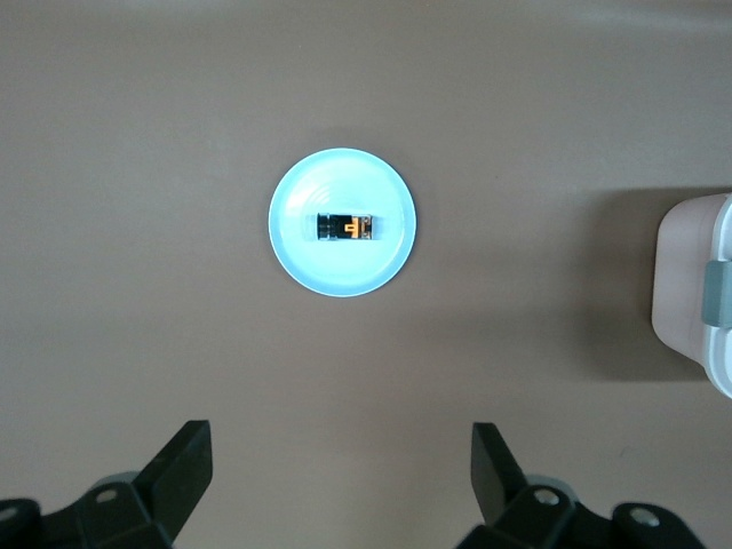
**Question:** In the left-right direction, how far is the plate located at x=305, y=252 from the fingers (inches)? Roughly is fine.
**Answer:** left by 3

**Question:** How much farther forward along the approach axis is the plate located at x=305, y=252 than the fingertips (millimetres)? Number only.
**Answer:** 419

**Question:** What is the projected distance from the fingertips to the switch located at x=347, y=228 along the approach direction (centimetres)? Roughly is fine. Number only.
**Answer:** 38

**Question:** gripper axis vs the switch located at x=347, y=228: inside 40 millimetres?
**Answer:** No

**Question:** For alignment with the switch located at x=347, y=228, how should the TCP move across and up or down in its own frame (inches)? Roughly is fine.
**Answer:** left by 1, then up by 4

